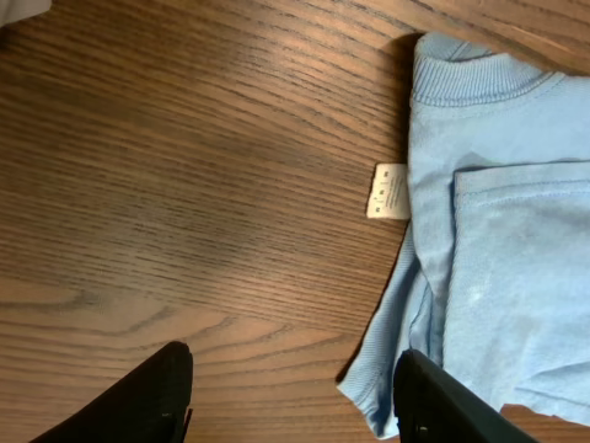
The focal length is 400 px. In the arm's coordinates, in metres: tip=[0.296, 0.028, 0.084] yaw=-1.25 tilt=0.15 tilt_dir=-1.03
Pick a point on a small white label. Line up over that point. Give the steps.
Small white label: pixel (389, 198)
Spot straight below the gripper: (264, 212)
Offset right in the image ≈ 0.058 m
Offset up in the image ≈ 0.004 m
Image right, in the arm's axes = (cos(yaw), sin(yaw)) = (cos(-1.25), sin(-1.25)) = (0.315, -0.949)
Image up, in the arm's axes = (-sin(yaw), cos(yaw)) = (0.949, 0.315)
Move = offset right × image right + offset up × image up = 0.058 × (0.315, -0.949) + 0.004 × (0.949, 0.315) = (0.022, -0.054) m
Target = tip + move = (0.296, 0.028) + (0.022, -0.054) = (0.318, -0.026) m
Distance to move = √(0.022² + (-0.054)²) = 0.058 m
Already lined up (within 0.02 m)? 0.058 ≥ 0.02, so no
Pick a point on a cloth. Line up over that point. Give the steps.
Cloth: pixel (536, 294)
Spot straight below the gripper: (264, 212)
Offset right in the image ≈ 0.133 m
Offset up in the image ≈ -0.042 m
Image right, in the arm's axes = (cos(yaw), sin(yaw)) = (cos(-1.25), sin(-1.25)) = (0.315, -0.949)
Image up, in the arm's axes = (-sin(yaw), cos(yaw)) = (0.949, 0.315)
Move = offset right × image right + offset up × image up = 0.133 × (0.315, -0.949) + (-0.042) × (0.949, 0.315) = (0.002, -0.139) m
Target = tip + move = (0.296, 0.028) + (0.002, -0.139) = (0.298, -0.111) m
Distance to move = √(0.002² + (-0.139)²) = 0.139 m
Already lined up (within 0.02 m)? 0.139 ≥ 0.02, so no
